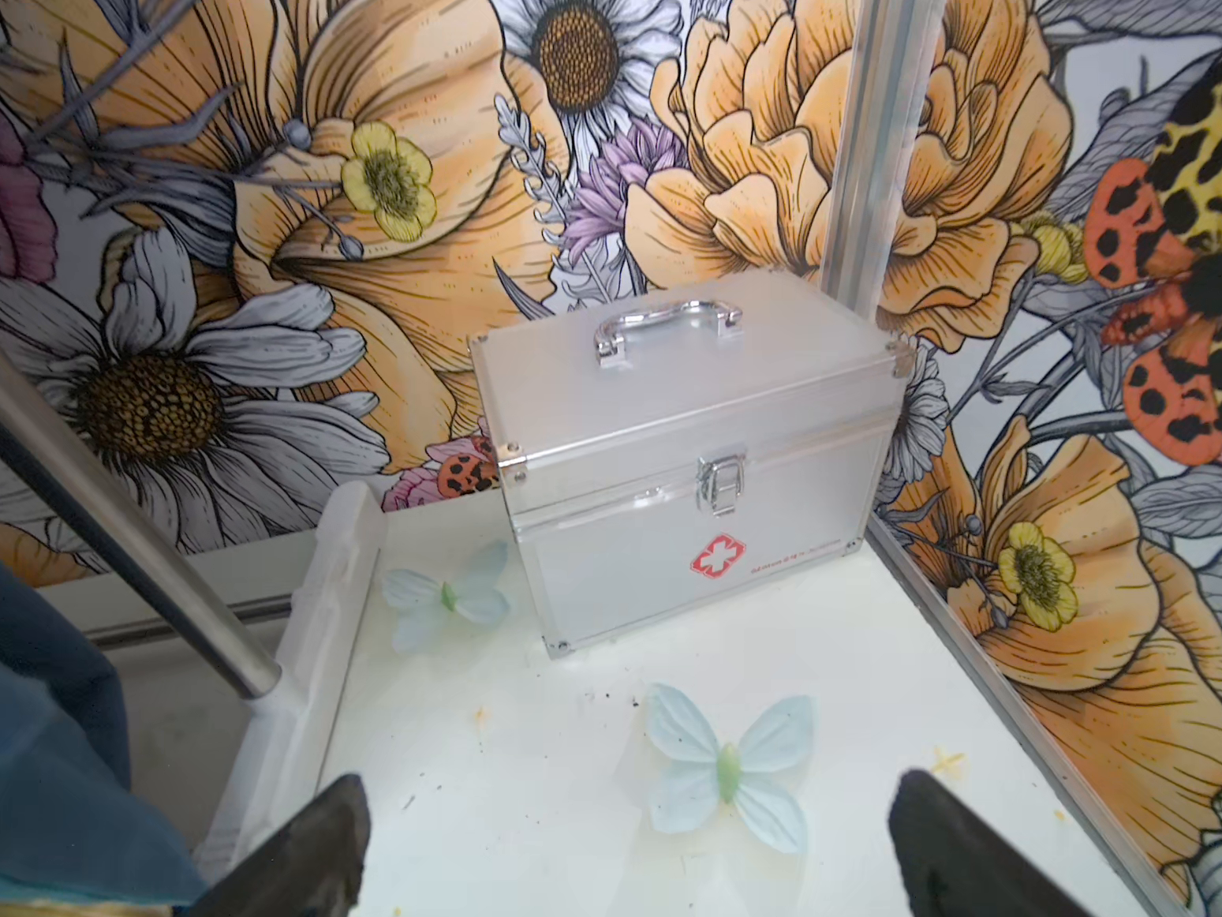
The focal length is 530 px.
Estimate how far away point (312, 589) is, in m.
0.371
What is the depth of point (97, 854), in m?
0.191
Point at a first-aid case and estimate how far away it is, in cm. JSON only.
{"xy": [693, 413], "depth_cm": 29.1}
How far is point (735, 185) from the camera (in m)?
0.411
